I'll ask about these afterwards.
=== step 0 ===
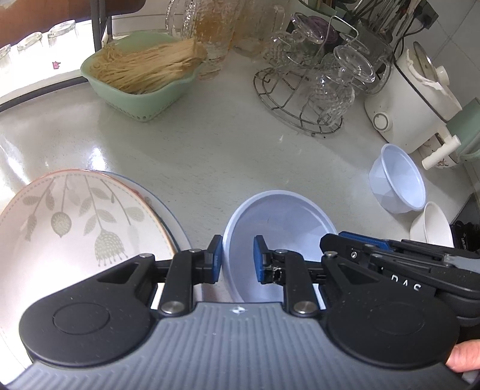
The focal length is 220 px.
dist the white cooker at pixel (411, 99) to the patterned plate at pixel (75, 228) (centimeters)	52
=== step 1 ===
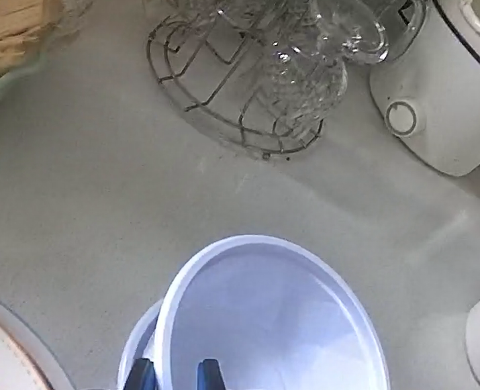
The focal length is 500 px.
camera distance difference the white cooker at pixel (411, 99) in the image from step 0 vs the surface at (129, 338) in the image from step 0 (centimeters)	25
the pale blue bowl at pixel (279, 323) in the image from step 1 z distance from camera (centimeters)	21
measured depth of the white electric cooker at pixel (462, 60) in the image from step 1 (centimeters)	44
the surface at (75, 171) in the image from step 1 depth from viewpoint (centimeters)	31
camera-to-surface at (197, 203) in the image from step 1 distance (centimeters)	34
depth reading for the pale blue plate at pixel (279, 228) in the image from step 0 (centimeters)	20
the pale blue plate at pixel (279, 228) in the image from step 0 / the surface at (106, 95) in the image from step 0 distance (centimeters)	24
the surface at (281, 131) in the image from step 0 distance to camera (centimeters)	31
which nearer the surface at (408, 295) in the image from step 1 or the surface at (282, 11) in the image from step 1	surface at (282, 11) in the image from step 1
